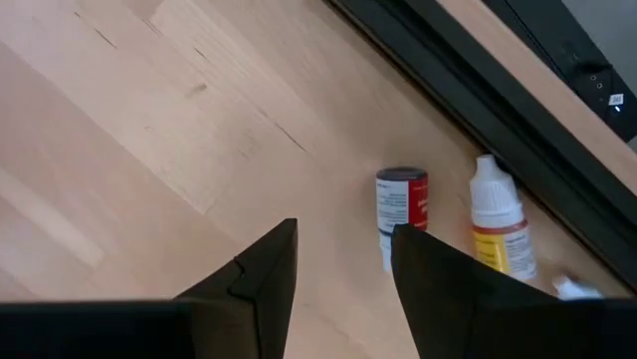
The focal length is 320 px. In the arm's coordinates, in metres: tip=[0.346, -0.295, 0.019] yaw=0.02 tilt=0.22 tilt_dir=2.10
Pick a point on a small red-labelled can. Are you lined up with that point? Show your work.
Small red-labelled can: at (400, 211)
Spot straight below the gripper: (349, 210)
Gap right in the picture ≈ 0.018 m
Gap up in the picture ≈ 0.006 m
Picture right, in the arm's axes = (cos(yaw), sin(yaw)) = (cos(0.02), sin(0.02)) = (1.000, 0.020)
Picture up, in the arm's axes = (-sin(yaw), cos(yaw)) = (-0.020, 1.000)
Move = gap right × picture right + gap up × picture up = 0.018 × (1.000, 0.020) + 0.006 × (-0.020, 1.000) = (0.018, 0.006) m
Goal = tip + move = (0.346, -0.295) + (0.018, 0.006) = (0.364, -0.289) m
Distance to move = √(0.018² + 0.006²) = 0.019 m
Lined up (within 0.02 m)? 0.019 < 0.02, so yes
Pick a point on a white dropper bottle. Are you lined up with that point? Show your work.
White dropper bottle: at (498, 223)
Spot straight below the gripper: (349, 210)
Gap right in the picture ≈ 0.053 m
Gap up in the picture ≈ 0.002 m
Picture right, in the arm's axes = (cos(yaw), sin(yaw)) = (cos(0.02), sin(0.02)) = (1.000, 0.020)
Picture up, in the arm's axes = (-sin(yaw), cos(yaw)) = (-0.020, 1.000)
Move = gap right × picture right + gap up × picture up = 0.053 × (1.000, 0.020) + 0.002 × (-0.020, 1.000) = (0.053, 0.003) m
Goal = tip + move = (0.346, -0.295) + (0.053, 0.003) = (0.399, -0.292) m
Distance to move = √(0.053² + 0.003²) = 0.053 m
Lined up (within 0.02 m)? 0.053 ≥ 0.02, so no
